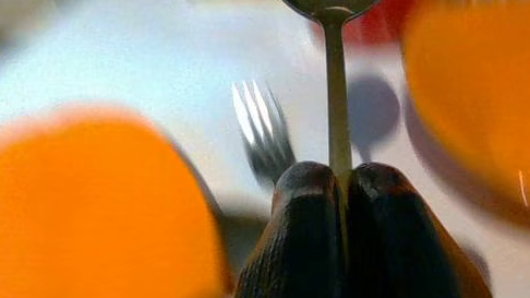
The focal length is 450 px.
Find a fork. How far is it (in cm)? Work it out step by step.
Location: (259, 112)
Endpoints: (243, 137), (286, 125)
Apparent size = sqrt((286 - 243)^2 + (137 - 125)^2) = 45 px
Physical size ≈ 2.8 cm
Depth = focal length * physical size / apparent size = 450 * 2.8 / 45 = 28.0 cm
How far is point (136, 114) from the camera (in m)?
0.296
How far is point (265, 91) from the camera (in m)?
0.310
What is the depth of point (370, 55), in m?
0.325
